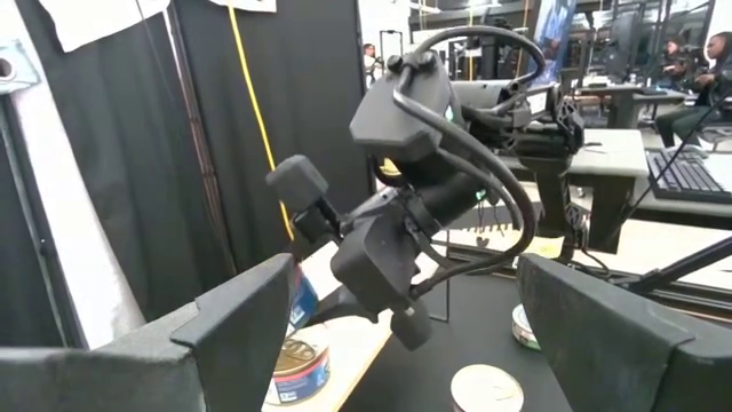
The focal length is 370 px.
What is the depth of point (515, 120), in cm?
32.5
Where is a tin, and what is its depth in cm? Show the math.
Pixel: (486, 390)
Endpoints: (451, 387), (520, 387)
Span in pixels = 520 - 451 = 69 px
Physical span ≈ 9.0 cm
Depth = focal length · physical span / span in pixels = 370 · 9.0 / 69 = 48.3 cm
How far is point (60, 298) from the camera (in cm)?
110.2
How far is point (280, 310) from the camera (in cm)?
9.5
